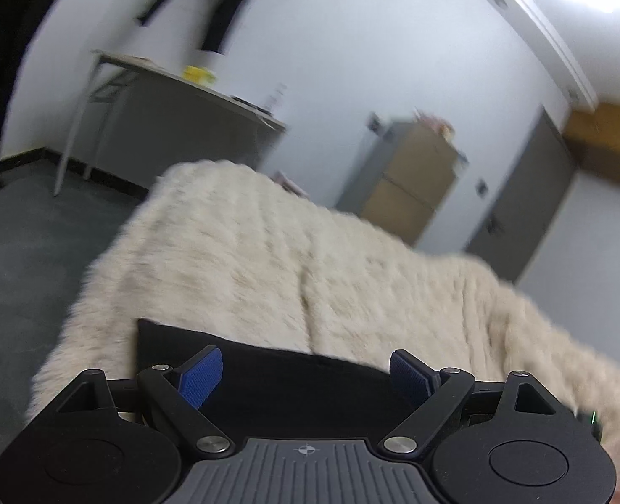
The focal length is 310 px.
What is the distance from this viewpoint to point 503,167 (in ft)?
6.516

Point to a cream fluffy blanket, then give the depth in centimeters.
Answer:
[317,266], 53.6 centimeters

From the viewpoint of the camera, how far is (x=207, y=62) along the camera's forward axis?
145.7 cm

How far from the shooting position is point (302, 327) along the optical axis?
37.4 cm

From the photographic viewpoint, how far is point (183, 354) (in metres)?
0.226

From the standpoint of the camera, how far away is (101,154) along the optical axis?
60.52 inches

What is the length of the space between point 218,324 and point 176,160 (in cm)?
163.4

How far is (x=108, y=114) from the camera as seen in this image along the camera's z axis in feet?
4.725

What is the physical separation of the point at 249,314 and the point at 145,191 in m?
1.683

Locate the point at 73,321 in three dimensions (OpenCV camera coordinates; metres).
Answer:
(-0.218, 0.058, 0.226)

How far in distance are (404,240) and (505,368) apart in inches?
43.76

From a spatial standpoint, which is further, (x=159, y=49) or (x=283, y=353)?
(x=159, y=49)

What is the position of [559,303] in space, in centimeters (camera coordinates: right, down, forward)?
(194.2, 35.1, 186.6)

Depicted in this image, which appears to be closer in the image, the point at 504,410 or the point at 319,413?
the point at 504,410

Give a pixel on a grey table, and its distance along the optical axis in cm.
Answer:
(170, 102), 150.7 cm

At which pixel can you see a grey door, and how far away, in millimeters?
[523,199], 2084 millimeters

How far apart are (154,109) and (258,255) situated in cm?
153.5

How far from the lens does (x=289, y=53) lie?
59.70 inches

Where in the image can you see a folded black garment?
[275, 380]

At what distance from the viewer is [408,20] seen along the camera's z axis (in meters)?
1.507

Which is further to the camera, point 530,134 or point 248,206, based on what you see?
point 530,134
